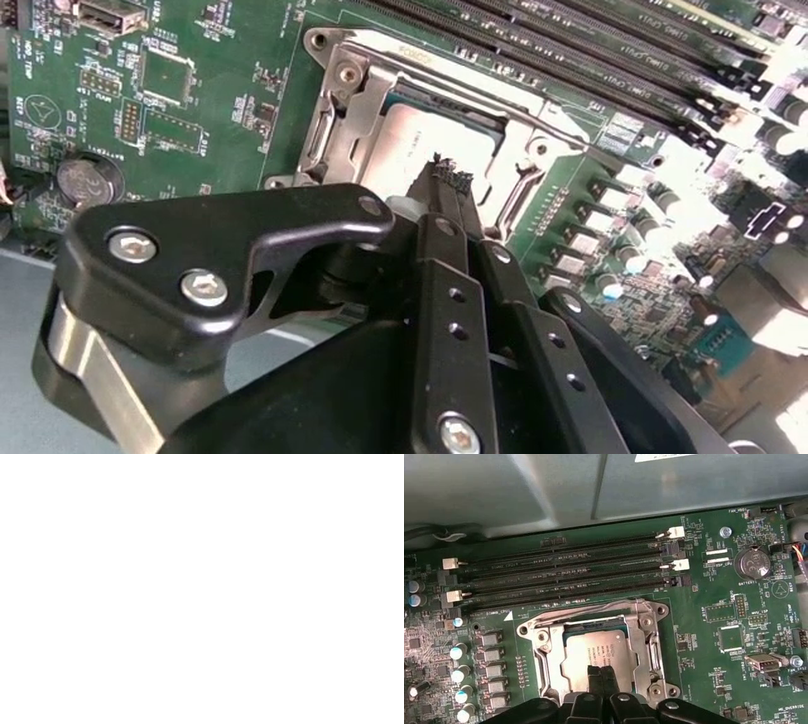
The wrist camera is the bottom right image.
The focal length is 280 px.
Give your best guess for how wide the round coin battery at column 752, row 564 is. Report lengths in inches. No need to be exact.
1 inch

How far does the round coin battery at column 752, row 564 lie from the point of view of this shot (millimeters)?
184 millimeters

